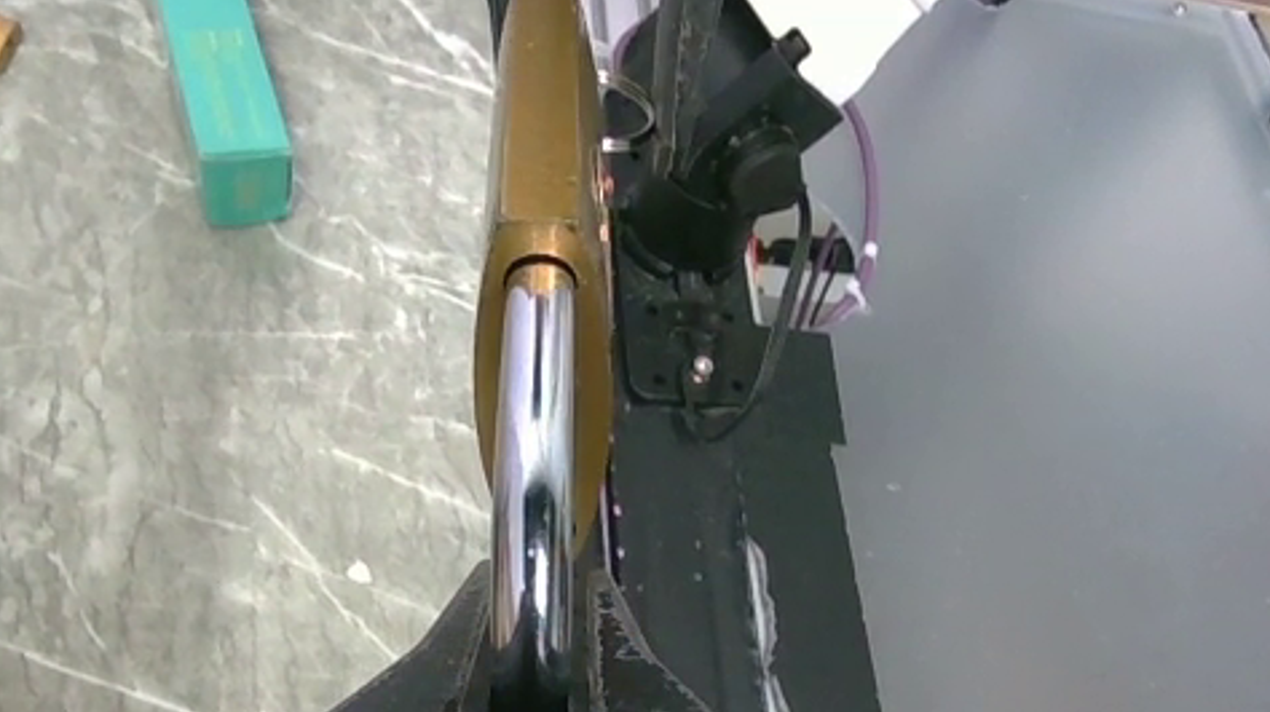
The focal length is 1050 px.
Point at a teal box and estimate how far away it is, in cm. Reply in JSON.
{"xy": [226, 86], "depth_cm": 47.3}
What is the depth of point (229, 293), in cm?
48.2
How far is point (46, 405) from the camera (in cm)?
43.8
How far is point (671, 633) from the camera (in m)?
0.458
